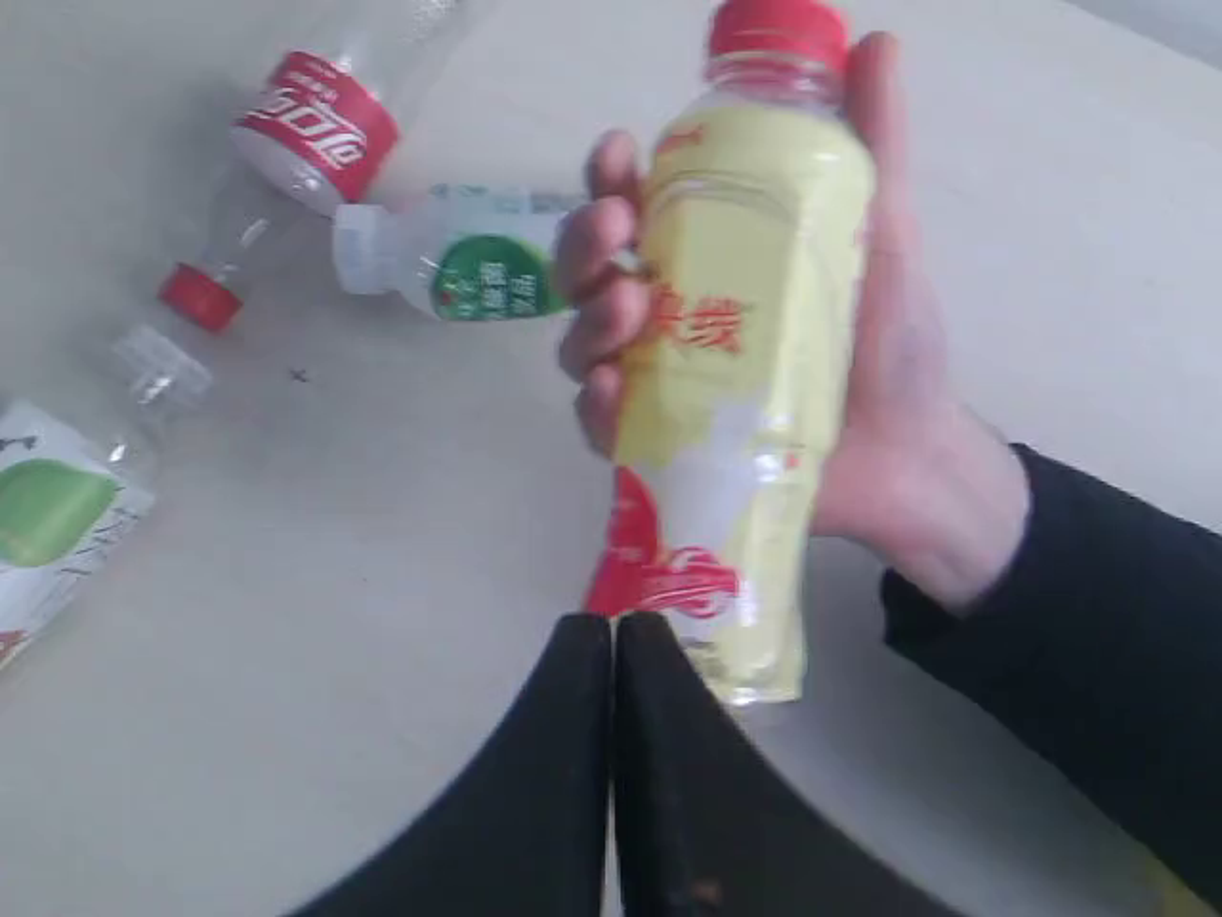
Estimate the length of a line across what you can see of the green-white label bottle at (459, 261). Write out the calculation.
True size ≈ 5.8 cm
Edge pixels: (459, 186), (459, 319)
Size in pixels = 319 − 186 = 133 px
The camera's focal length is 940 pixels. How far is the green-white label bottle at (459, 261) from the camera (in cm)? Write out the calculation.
Distance from the camera = focal length × true size / size in pixels = 940 × 5.8 / 133 = 41.0 cm
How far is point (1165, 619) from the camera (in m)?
0.291
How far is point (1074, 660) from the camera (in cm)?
29.8
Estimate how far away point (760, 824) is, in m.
0.073
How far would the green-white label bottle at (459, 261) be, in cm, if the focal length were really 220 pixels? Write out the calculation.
Distance from the camera = focal length × true size / size in pixels = 220 × 5.8 / 133 = 9.6 cm
